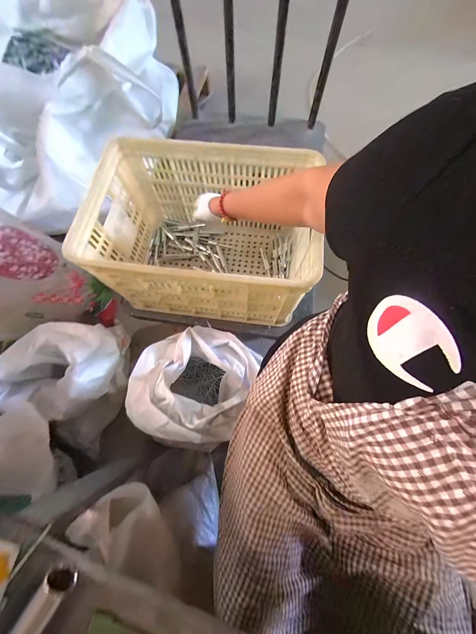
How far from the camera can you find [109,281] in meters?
0.55

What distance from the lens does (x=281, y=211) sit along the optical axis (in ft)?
1.25

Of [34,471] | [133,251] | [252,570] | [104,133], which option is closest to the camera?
[252,570]

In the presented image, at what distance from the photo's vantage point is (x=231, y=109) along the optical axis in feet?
2.91

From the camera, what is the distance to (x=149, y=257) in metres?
0.76

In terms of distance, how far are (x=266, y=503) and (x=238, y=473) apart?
60 millimetres

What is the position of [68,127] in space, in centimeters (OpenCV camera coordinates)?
(-58.4, -65.4, 77.9)

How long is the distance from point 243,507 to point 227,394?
0.35m

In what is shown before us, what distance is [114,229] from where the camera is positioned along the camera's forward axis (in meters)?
0.59

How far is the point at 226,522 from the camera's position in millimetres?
371

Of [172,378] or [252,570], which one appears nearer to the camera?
[252,570]

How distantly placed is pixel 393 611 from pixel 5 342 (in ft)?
3.36

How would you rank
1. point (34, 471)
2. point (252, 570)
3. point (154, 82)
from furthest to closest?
point (154, 82), point (34, 471), point (252, 570)

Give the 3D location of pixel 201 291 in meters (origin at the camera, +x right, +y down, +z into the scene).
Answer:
(-0.087, -0.060, 0.535)

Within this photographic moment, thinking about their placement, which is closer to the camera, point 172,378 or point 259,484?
point 259,484

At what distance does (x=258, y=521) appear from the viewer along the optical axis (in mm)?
337

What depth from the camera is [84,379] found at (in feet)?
1.90

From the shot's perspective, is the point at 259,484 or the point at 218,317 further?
the point at 218,317

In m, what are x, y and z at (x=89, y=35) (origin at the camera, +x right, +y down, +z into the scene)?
(-0.640, -1.216, 0.975)

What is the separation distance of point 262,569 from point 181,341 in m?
0.46

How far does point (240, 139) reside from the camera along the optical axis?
1040 millimetres

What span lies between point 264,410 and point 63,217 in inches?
33.57

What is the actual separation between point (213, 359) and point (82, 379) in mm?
334
